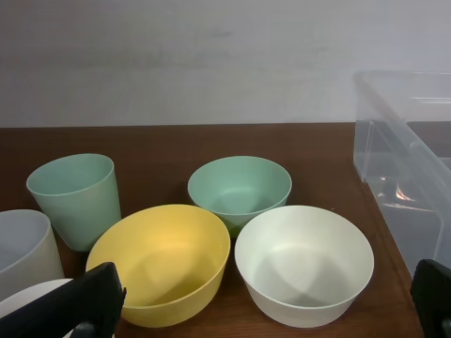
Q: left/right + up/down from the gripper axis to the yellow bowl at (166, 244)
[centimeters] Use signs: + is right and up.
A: [-10.9, -14.1]
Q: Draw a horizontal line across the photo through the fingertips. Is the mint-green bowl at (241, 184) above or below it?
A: Above
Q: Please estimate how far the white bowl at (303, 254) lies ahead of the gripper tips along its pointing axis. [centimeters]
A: 17.6
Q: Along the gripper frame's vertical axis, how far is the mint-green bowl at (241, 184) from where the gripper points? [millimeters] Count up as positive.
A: -129
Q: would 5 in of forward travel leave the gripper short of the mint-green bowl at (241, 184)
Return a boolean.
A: True
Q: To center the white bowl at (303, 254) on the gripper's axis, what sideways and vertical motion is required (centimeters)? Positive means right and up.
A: [+3.5, -14.8]
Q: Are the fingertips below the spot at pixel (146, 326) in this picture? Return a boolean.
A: False
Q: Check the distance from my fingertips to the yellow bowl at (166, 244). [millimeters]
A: 256
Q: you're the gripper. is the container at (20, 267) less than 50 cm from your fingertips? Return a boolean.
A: True
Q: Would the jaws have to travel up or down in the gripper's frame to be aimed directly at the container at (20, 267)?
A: down
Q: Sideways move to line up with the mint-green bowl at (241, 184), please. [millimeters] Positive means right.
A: -39
